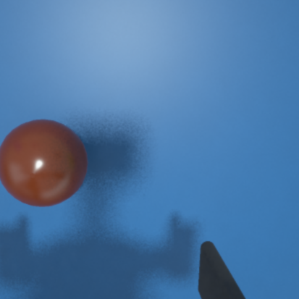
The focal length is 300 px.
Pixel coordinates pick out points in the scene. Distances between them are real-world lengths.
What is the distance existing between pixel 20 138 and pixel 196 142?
0.288ft

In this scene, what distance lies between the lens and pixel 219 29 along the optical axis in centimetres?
15.1

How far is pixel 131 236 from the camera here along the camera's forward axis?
6.61 inches

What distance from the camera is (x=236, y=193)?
0.170 metres

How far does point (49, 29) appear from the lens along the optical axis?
14.1 cm

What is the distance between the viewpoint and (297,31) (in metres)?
0.155

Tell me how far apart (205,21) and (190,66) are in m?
0.021

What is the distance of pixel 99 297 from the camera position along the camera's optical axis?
17.4 cm

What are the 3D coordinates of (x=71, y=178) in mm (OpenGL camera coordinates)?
(-33, -12, -124)

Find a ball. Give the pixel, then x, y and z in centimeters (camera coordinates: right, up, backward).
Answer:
(42,163), at (-4.2, -0.5, -11.5)

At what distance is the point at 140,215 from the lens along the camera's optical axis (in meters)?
0.166

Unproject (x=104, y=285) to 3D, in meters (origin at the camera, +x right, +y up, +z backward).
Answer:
(-0.026, -0.080, -0.172)

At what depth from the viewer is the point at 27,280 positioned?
0.166 meters
